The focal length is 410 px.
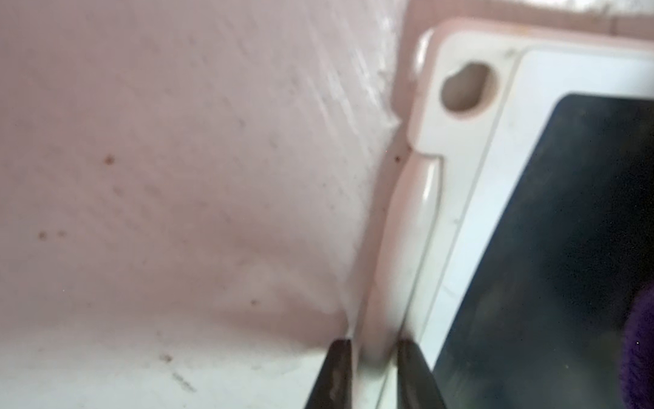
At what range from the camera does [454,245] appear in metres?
0.08

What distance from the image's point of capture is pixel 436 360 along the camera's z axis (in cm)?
10.7

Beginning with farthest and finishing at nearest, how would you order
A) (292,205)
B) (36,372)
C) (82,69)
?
(36,372), (292,205), (82,69)

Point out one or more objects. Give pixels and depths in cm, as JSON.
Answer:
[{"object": "tablet", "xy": [573, 249], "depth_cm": 8.7}]

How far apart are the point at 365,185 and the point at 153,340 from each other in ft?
0.19

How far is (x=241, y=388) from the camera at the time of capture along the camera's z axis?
0.381 feet

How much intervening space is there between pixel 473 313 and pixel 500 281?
0.01 m

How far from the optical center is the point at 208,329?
0.317ft

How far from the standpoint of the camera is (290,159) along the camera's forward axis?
0.07 m

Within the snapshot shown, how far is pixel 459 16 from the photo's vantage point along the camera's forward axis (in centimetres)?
5.2

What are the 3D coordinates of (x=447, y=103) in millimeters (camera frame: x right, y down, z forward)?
(19, -15, 60)

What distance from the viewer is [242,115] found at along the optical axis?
0.199ft

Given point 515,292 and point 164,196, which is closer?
point 164,196

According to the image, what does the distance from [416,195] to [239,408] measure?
84 mm

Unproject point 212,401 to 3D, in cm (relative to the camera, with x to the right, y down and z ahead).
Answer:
(-2.9, 4.6, 11.8)

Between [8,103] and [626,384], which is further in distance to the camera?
[626,384]

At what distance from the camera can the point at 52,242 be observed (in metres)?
0.07
